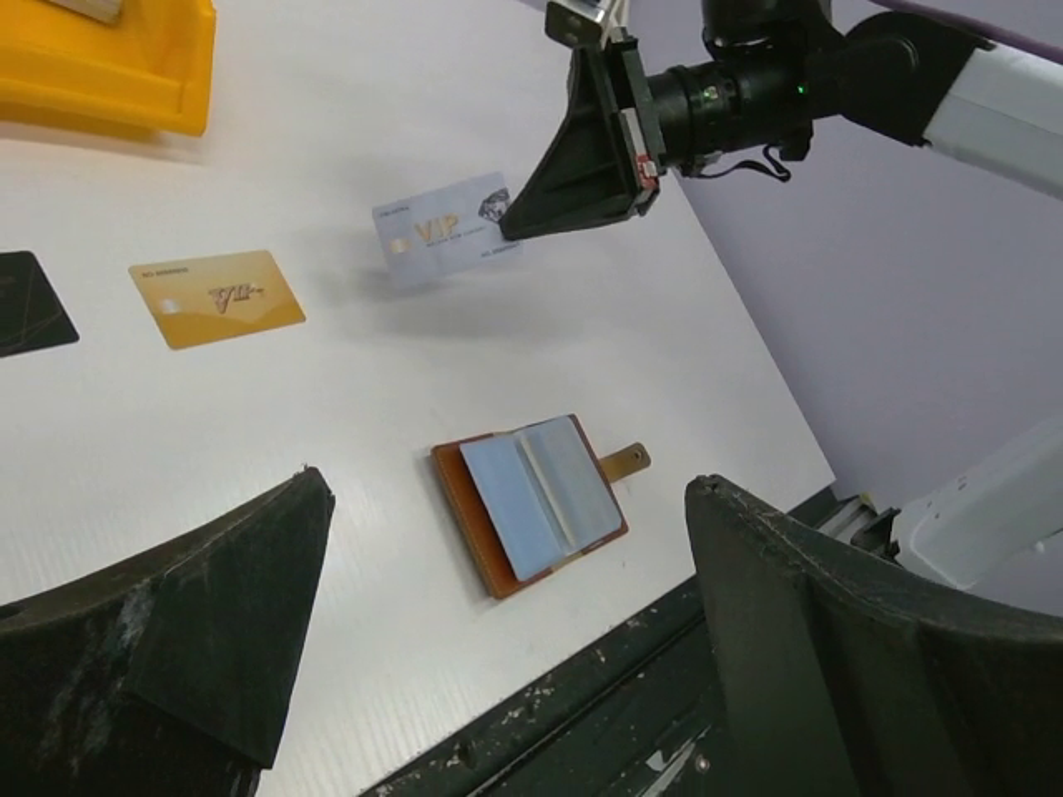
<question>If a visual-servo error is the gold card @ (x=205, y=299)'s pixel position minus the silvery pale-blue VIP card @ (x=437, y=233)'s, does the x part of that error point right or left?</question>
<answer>Left</answer>
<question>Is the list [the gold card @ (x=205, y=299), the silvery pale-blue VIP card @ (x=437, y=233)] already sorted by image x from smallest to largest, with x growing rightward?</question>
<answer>Yes</answer>
